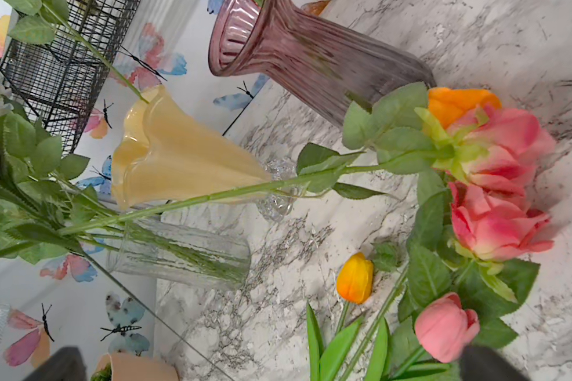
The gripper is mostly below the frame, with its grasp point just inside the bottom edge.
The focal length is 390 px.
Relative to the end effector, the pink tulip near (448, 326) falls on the right.
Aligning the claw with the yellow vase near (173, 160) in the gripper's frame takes 0.103 metres to the left and 0.113 metres down.
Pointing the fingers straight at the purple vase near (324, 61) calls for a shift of 0.049 metres to the right and 0.004 metres up.
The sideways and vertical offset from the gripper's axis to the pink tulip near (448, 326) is 0.122 metres to the right and 0.127 metres down.
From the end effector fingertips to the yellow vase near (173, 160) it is 0.354 metres.
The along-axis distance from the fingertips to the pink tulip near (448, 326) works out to 0.124 metres.
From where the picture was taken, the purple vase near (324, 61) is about 0.333 metres away.
